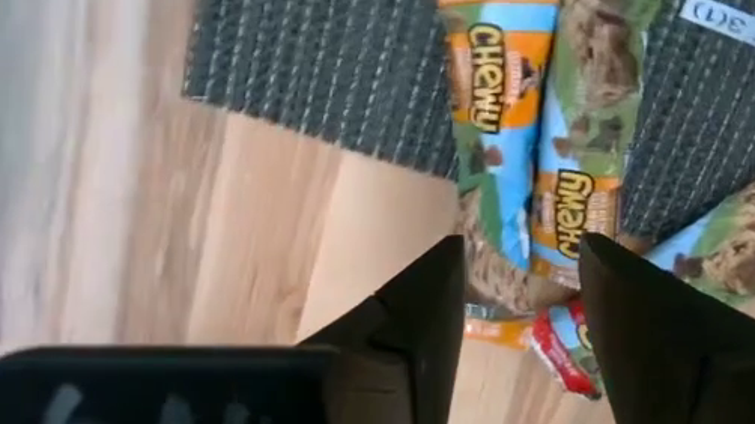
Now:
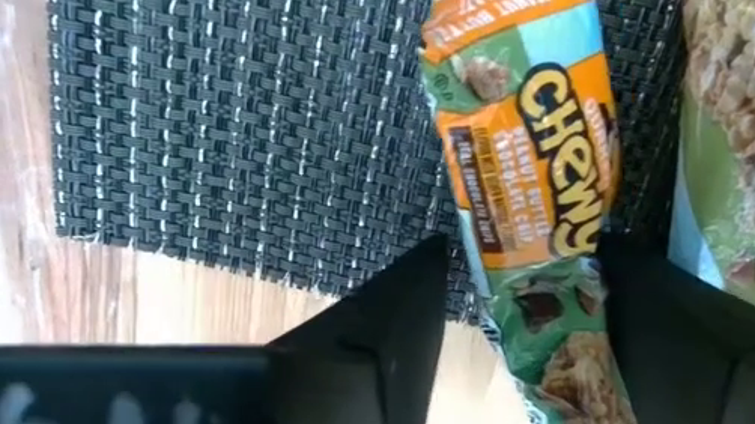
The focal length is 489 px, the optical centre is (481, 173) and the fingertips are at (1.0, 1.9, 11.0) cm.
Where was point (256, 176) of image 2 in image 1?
[310, 66]
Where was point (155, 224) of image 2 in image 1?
[243, 93]
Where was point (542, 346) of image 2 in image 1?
[471, 183]
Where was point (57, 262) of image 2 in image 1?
[176, 114]
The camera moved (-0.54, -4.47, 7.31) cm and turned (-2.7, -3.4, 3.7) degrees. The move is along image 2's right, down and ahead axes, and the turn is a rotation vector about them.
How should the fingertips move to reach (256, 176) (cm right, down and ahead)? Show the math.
Same point in image 1: (310, 66)
Lens distortion: small
Without the rotation = (310, 66) rotated by (2.7, 3.4, -3.7) degrees = (333, 54)
Disparity in y = 54 - 176 = -122 px
Pixels from centre = 54 - 173 = -119 px
Depth = (focal length * move down - pixels from centre * move ahead) / disparity = (489 * (-4.47) - (-119) * 7.31) / (-122) = (-2185.83 - (-869.89)) / (-122) = -1315.94 / (-122) = 10.8 cm
Right of the camera = (x - centre x) * depth / focal length = (256 - 481) * 10.8 / 489 = -5.0 cm
Down from the camera = (y - centre y) * depth / focal length = (176 - 173) * 10.8 / 489 = 0.1 cm
Offset = (right, down, depth) - fingertips = (-5.0, 0.1, 10.8) - (1.0, 1.9, 11.0) = (-6.0, -1.8, -0.2) cm
Between the fingers? no
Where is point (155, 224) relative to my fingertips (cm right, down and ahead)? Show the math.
Same point in image 1: (243, 93)
Lens distortion: small
Without the rotation = (243, 93) rotated by (2.7, 3.4, -3.7) degrees = (271, 86)
Disparity in y = 86 - 224 = -138 px
Pixels from centre = 86 - 173 = -87 px
Depth = (focal length * move down - pixels from centre * move ahead) / disparity = (489 * (-4.47) - (-87) * 7.31) / (-138) = (-2185.83 - (-635.97)) / (-138) = -1549.86 / (-138) = 11.2 cm
Right of the camera = (x - centre x) * depth / focal length = (155 - 481) * 11.2 / 489 = -7.5 cm
Down from the camera = (y - centre y) * depth / focal length = (224 - 173) * 11.2 / 489 = 1.2 cm
Offset = (right, down, depth) - fingertips = (-7.5, 1.2, 11.2) - (1.0, 1.9, 11.0) = (-8.5, -0.7, 0.2) cm
Between the fingers? no
